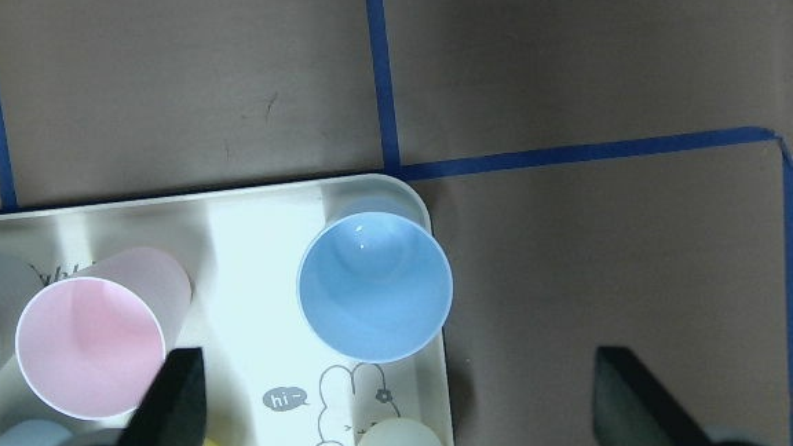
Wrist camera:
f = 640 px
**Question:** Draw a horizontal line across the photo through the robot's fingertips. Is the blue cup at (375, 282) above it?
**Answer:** Yes.

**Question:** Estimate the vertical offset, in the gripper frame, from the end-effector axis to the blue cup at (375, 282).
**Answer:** Down 6.3 cm.

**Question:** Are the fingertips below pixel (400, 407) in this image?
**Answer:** No.

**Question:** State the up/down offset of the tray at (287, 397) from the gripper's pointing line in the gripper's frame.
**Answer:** Down 14.2 cm.

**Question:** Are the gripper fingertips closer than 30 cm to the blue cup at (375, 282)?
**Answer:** Yes.

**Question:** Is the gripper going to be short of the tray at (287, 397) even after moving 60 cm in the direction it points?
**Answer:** No.

